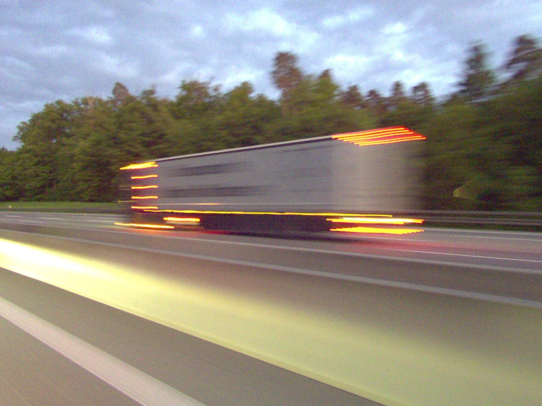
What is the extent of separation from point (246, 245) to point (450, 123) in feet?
101

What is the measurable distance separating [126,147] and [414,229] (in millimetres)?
56570

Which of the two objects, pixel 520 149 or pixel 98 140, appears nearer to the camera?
pixel 520 149

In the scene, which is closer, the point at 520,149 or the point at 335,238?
the point at 335,238

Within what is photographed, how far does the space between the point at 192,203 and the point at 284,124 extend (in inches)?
1645

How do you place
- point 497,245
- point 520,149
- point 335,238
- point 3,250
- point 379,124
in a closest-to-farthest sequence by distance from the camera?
1. point 3,250
2. point 497,245
3. point 335,238
4. point 520,149
5. point 379,124

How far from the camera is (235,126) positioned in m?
53.2

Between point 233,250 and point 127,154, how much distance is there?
56392 mm

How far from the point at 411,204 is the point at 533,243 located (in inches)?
259

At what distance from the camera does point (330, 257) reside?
34.4 feet

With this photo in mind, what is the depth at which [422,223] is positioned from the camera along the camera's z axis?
12.3 meters

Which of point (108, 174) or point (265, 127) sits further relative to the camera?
point (108, 174)

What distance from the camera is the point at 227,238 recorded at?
1720 cm

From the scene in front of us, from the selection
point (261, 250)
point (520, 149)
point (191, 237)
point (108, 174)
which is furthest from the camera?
point (108, 174)

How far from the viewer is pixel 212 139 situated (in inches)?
2246

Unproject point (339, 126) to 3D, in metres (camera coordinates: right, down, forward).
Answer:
(8.00, -8.73, 44.93)

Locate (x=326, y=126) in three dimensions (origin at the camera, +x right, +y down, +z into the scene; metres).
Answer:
(6.76, -9.14, 46.79)

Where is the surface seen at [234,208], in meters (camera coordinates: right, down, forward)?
(-1.69, 0.26, 17.48)

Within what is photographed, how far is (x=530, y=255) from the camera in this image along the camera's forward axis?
11271mm

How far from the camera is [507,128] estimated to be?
115 ft

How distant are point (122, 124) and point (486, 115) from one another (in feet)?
173

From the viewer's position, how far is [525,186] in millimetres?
33919

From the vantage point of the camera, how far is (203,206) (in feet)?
61.6
